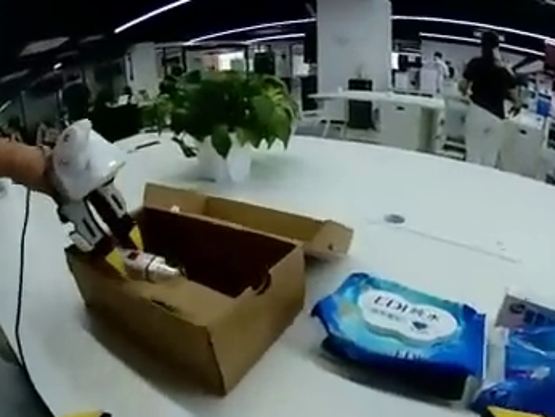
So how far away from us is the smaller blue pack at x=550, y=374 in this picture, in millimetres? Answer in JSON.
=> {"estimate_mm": 197}
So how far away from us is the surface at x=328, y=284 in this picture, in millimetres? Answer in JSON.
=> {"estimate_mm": 442}
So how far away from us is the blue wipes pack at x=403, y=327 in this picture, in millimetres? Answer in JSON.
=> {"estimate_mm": 294}
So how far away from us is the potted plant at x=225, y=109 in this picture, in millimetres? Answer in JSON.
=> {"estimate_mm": 755}
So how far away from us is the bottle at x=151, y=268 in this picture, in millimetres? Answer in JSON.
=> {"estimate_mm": 387}
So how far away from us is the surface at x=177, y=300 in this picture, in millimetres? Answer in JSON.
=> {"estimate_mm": 425}
